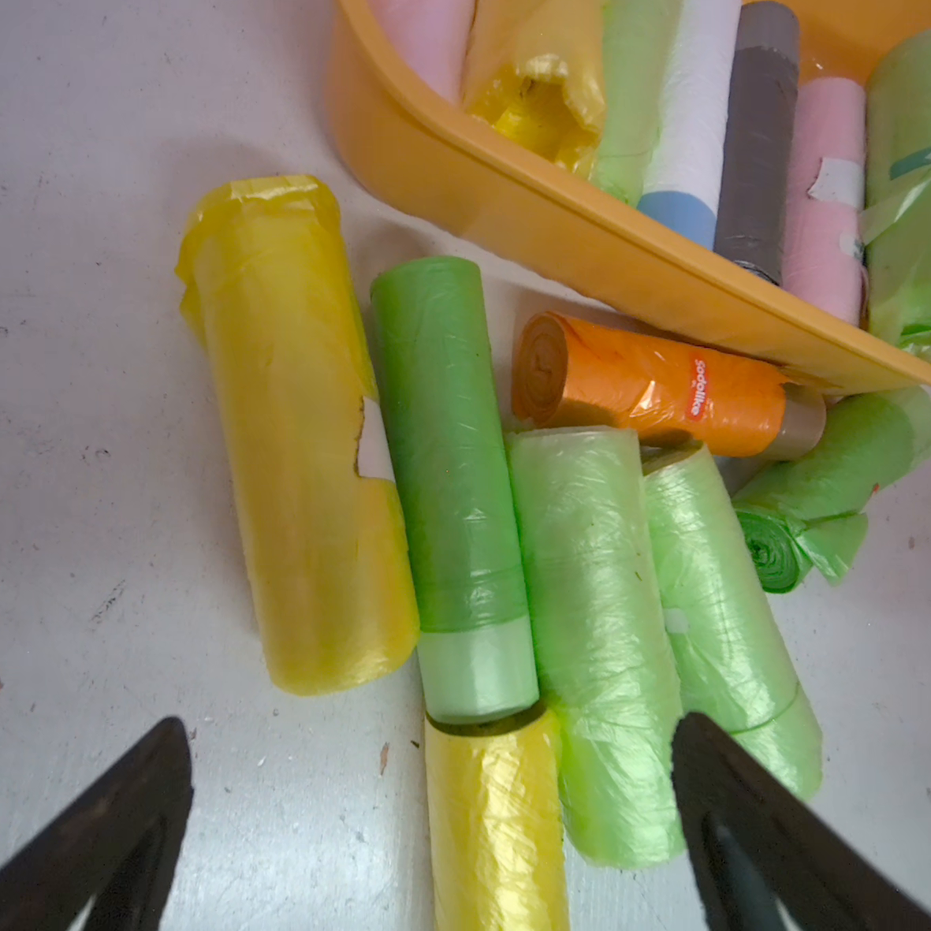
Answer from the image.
Q1. How should the gripper move sideways to get away from the yellow roll near <494, 798>: to the left or to the right?
A1. left

Q2. In the image, does the orange roll near <593, 374> appear to the left of the gripper?
A2. no

Q3. Does going left move the gripper away from the slim green roll near <609, 683>?
A3. yes

Q4. quick one: in the image, would the slim green roll near <609, 683> go down or up to get to the orange roll near <593, 374>?
A4. up

Q5. do the fingertips overshoot the orange roll near <593, 374> when the gripper goes 70 millimeters forward?
A5. no

Q6. Picture-wise, does getting the yellow roll near <494, 798> to the orange roll near <593, 374> require moving it down or up?
A6. up

